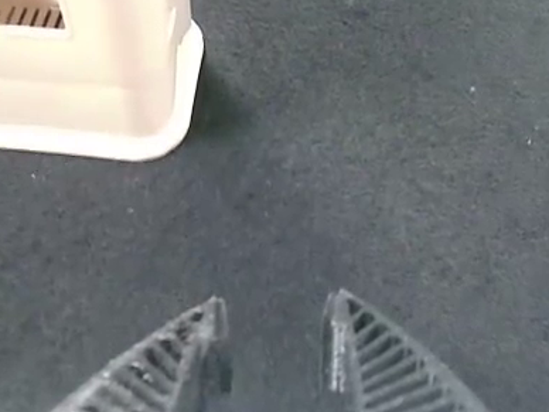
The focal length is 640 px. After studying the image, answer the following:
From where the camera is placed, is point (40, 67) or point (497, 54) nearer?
point (40, 67)

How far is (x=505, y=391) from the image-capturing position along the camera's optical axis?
7.39 inches

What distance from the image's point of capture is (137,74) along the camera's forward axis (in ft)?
0.665

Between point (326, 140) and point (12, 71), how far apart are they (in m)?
0.105

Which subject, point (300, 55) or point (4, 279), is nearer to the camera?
point (4, 279)

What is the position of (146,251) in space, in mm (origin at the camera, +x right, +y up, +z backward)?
(-41, -14, -204)

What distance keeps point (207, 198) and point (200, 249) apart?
0.72 inches

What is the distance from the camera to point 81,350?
0.189 m

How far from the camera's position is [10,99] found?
215 millimetres

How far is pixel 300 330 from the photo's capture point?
0.193 metres

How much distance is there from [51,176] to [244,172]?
6.4 centimetres

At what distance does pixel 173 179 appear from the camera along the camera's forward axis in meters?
0.216

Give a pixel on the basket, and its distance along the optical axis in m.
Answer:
(40, 36), 0.190 m

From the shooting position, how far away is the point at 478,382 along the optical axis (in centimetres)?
18.9

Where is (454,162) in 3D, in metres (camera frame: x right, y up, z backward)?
(0.062, 0.015, -0.222)

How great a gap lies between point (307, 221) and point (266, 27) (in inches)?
3.29

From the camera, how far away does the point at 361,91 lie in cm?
23.4
